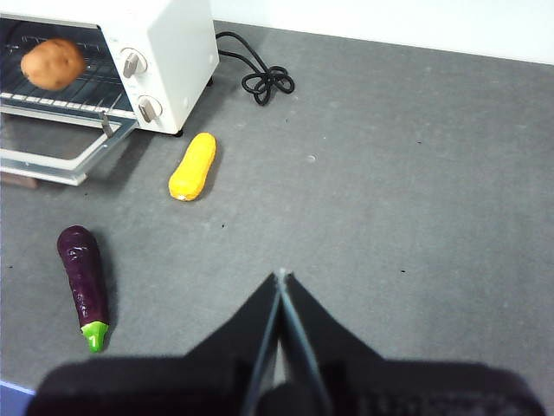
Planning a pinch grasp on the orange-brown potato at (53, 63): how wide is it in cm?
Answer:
About 8.5 centimetres
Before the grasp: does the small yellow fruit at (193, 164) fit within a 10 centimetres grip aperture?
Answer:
Yes
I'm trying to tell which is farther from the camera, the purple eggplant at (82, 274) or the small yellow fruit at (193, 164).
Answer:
The small yellow fruit
